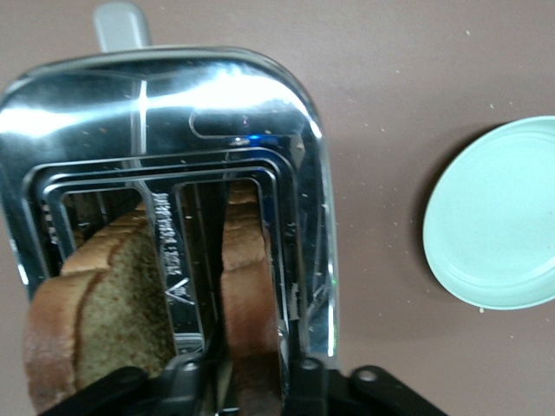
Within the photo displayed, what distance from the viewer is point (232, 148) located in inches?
5.47

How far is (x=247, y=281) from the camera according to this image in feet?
0.419

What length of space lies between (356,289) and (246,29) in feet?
0.923

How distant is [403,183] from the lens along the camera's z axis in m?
0.335

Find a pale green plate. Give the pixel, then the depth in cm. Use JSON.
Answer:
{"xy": [499, 217], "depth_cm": 34.2}

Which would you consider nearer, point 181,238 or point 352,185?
point 181,238

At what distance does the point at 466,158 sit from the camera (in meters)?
0.313

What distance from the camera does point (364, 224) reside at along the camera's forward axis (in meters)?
0.348

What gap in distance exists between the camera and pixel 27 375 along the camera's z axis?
0.119 metres

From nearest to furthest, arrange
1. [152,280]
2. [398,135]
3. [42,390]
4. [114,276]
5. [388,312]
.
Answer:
[42,390], [114,276], [152,280], [398,135], [388,312]

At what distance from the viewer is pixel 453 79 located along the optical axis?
1.008 ft

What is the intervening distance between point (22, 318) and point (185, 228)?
1.137 ft

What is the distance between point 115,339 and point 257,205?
0.280 ft

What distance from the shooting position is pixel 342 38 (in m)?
0.295

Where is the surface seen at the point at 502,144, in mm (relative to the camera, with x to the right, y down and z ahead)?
(208, -63, 312)

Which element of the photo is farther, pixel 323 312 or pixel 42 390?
pixel 323 312

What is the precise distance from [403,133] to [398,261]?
0.135 metres

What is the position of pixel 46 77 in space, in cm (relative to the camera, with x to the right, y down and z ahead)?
(-9.3, -5.3, 13.2)
